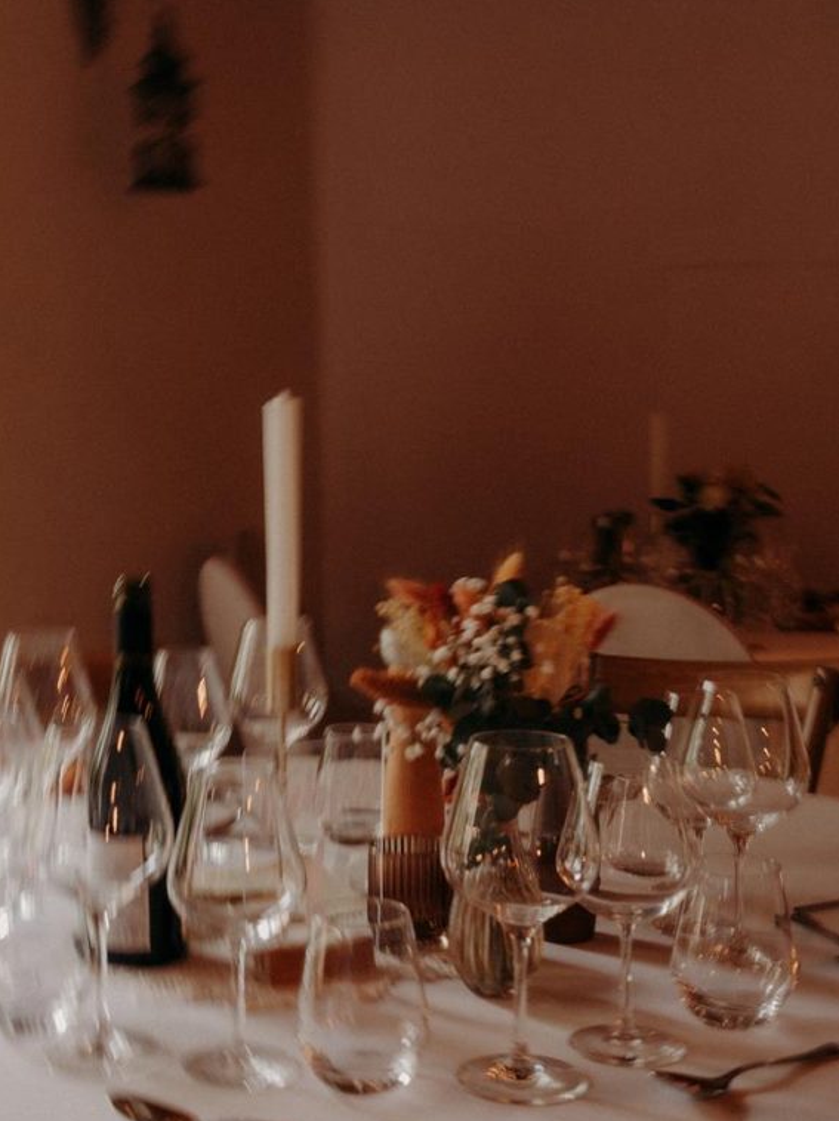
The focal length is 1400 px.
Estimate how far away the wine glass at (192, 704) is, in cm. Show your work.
Opposite edges: (165, 649), (206, 767)
True span ≈ 13.5 cm
Span in the image = √((206 - 165)² + (767 - 649)²) = 125 px
Distance from the camera = focal length × true span / span in the image = 1400 × 13.5 / 125 = 151.2 cm
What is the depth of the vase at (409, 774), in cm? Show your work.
Opposite edges: (412, 709), (412, 838)
True span ≈ 12.6 cm
Span in the image = 838 - 709 = 129 px
Distance from the camera = focal length × true span / span in the image = 1400 × 12.6 / 129 = 136.7 cm
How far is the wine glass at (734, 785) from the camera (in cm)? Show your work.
Opposite edges: (720, 672), (740, 898)
True span ≈ 21.7 cm
Span in the image = √((740 - 720)² + (898 - 672)²) = 227 px
Distance from the camera = focal length × true span / span in the image = 1400 × 21.7 / 227 = 133.8 cm
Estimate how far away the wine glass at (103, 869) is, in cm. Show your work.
Opposite edges: (126, 715), (98, 1073)
True span ≈ 28.7 cm
Span in the image = √((126 - 98)² + (1073 - 715)²) = 359 px
Distance from the camera = focal length × true span / span in the image = 1400 × 28.7 / 359 = 111.9 cm
